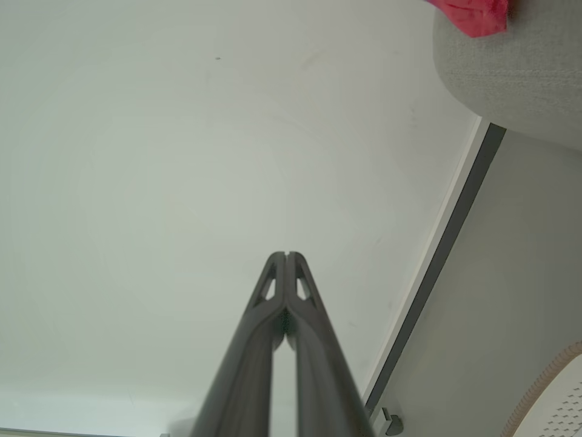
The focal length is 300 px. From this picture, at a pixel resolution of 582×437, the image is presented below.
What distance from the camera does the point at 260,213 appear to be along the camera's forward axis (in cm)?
66.7

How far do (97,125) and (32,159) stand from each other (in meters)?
0.161

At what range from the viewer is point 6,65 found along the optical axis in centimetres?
51.1

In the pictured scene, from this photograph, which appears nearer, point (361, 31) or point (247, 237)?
point (361, 31)

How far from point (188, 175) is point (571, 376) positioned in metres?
0.675

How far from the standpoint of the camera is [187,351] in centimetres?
84.4

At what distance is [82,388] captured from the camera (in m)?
0.881

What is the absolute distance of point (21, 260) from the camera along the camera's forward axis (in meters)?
0.674

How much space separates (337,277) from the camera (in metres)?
0.755

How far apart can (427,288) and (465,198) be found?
10.27 inches

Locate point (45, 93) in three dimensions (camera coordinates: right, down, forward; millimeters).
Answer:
(-442, -225, 537)

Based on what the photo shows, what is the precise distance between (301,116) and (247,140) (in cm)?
11.5

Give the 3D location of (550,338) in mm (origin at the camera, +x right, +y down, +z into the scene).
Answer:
(433, 200, 466)

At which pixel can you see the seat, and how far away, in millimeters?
(564, 78), 189 millimeters

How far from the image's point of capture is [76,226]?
0.650m

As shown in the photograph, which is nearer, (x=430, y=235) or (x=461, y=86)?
(x=461, y=86)

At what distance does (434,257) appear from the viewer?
0.734 metres

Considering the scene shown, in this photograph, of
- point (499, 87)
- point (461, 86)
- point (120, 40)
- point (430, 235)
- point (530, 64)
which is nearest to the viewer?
point (530, 64)
